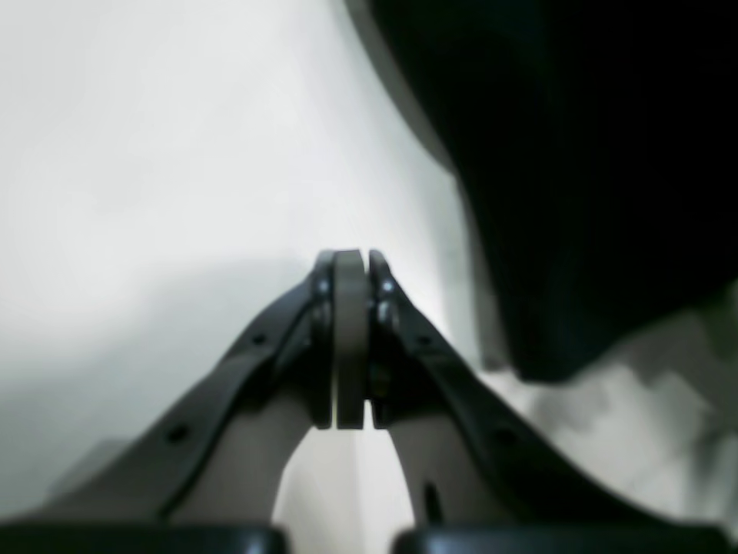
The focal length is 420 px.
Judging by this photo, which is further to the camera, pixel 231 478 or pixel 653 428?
pixel 653 428

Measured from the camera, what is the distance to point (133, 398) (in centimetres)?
12.1

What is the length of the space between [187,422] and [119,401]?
0.074m

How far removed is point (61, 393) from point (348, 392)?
0.087 m

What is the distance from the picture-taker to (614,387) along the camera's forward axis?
16.4 cm

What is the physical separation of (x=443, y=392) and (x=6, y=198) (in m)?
0.136

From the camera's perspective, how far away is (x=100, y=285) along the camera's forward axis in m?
0.122

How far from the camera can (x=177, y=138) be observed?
0.130 metres

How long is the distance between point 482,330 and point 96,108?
0.481 feet

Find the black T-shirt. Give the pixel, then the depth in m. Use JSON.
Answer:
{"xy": [613, 154], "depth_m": 0.167}

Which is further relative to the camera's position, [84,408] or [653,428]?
[653,428]

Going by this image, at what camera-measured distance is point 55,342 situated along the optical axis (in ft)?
0.384

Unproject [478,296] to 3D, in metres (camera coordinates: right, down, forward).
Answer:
(0.039, 0.007, 0.153)

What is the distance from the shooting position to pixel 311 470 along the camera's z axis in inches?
5.06

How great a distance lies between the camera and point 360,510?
0.131 meters

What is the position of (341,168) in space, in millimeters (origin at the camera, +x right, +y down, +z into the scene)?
(-9, -36, 140)

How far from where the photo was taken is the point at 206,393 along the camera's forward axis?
70 millimetres

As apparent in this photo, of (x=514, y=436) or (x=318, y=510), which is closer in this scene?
(x=514, y=436)
